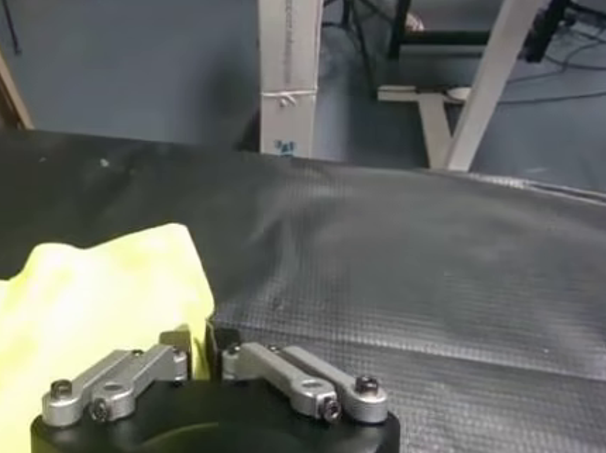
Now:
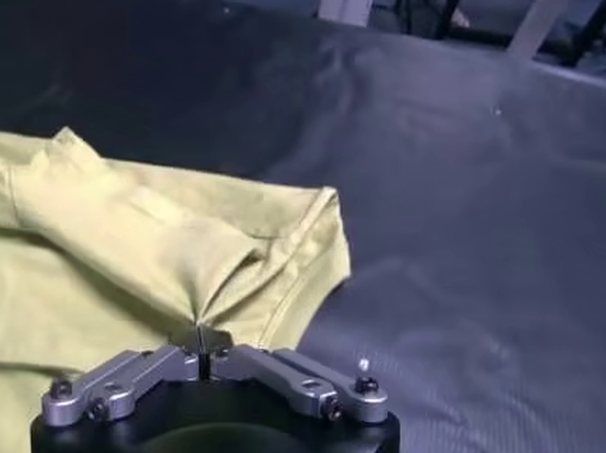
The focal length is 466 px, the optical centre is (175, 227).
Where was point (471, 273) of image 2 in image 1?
out of view
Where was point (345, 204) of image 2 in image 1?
out of view
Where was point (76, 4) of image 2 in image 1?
out of view
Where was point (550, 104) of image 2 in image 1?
out of view
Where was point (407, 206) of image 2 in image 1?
out of view
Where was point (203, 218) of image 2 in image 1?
out of view
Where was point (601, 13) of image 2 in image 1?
out of view
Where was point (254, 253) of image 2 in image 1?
out of view
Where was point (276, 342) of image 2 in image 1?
out of view
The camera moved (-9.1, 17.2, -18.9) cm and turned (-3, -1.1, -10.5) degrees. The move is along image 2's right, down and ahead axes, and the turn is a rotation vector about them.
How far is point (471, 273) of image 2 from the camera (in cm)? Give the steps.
Same point in image 1: out of view, so can't triangulate
Estimated depth ≈ 28.2 cm
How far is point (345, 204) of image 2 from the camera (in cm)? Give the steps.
Same point in image 1: out of view, so can't triangulate
Estimated depth ≈ 32.2 cm
